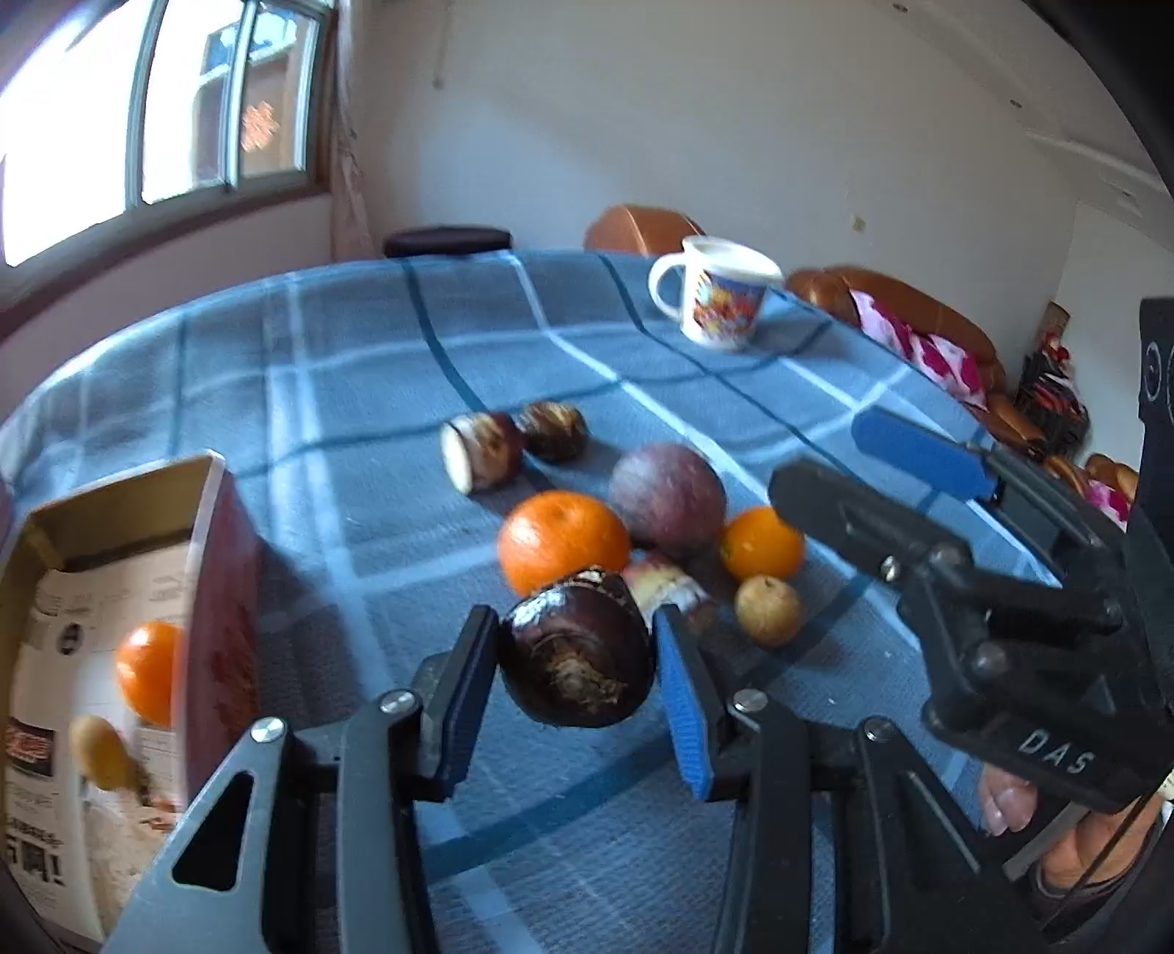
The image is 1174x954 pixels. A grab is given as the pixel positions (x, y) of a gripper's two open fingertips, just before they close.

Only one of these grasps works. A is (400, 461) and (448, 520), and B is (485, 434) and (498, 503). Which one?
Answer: B

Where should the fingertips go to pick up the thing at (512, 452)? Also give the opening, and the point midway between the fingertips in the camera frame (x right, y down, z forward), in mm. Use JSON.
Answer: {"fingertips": [[422, 474], [533, 444]], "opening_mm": 61, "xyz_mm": [-46, -21, 218]}

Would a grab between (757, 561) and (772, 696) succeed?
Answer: No

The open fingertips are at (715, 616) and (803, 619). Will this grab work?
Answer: Yes

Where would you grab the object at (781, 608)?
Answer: [[709, 616], [810, 623]]

